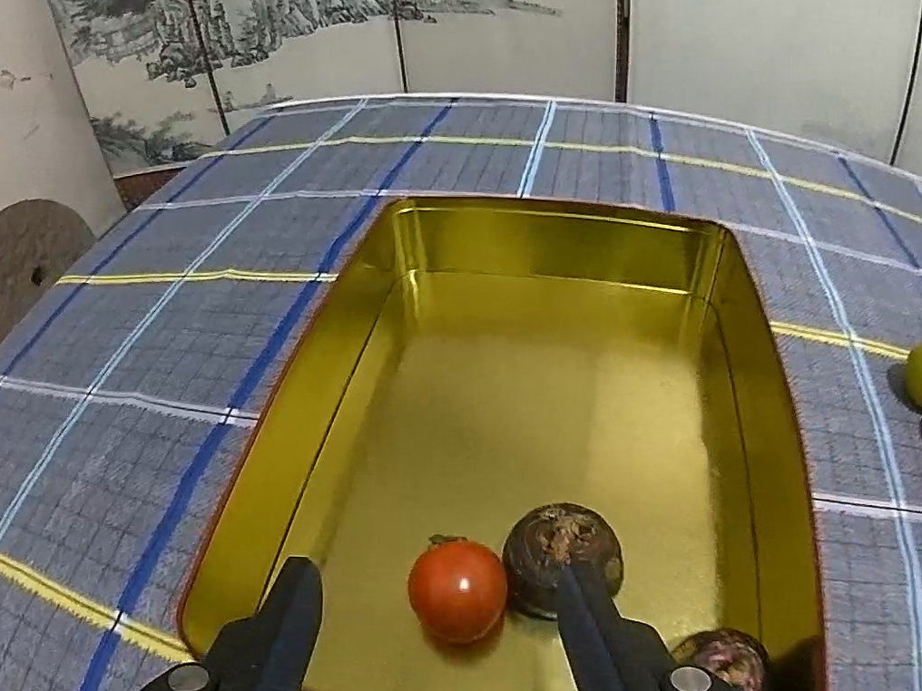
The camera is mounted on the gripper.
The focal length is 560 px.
the round grey stone disc is the destination; in depth from the camera, the red tomato at (456, 579) goes farther
Which way the red tomato at (456, 579) moves to reach the round grey stone disc, left or right in the image: left.
Vertical direction in the photo, the round grey stone disc to the red tomato at (456, 579): down.
